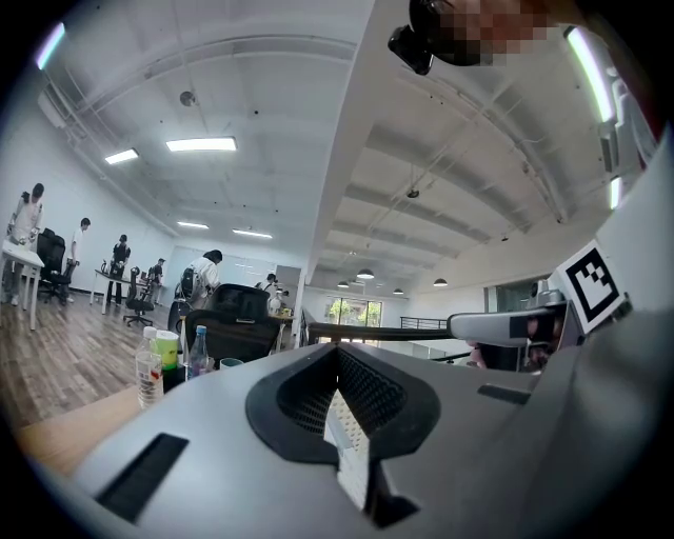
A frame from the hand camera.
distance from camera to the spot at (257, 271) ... 5056 mm
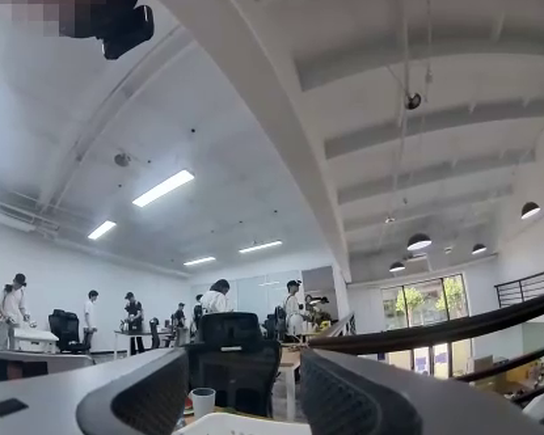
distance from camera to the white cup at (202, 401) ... 430 mm
